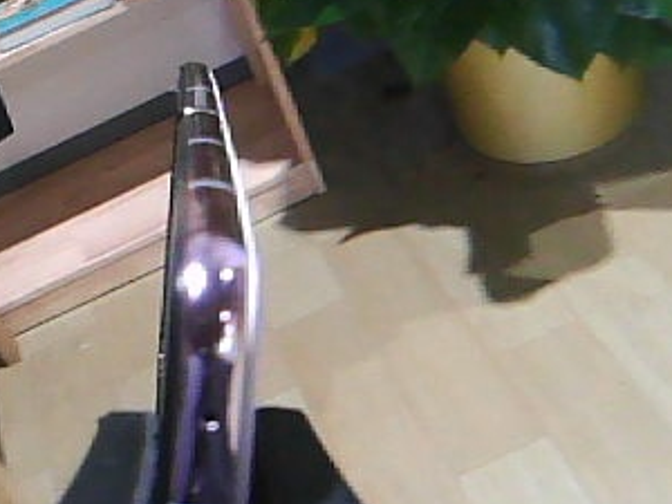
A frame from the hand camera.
Find which of pixel (x=95, y=334) and pixel (x=661, y=21) lies farther from the camera. -> pixel (x=95, y=334)
Would you say pixel (x=538, y=444) is behind pixel (x=238, y=375), depth-wise, from the camera's view? Yes or no? -> yes
the depth at pixel (x=588, y=198)? Use feet. -> roughly 5.5ft
Where along the depth axis is pixel (x=529, y=258), counting from the camera? Use feet. -> roughly 5.3ft
I want to know how far pixel (x=529, y=258) is from pixel (x=538, y=444). Use feet. -> roughly 1.0ft
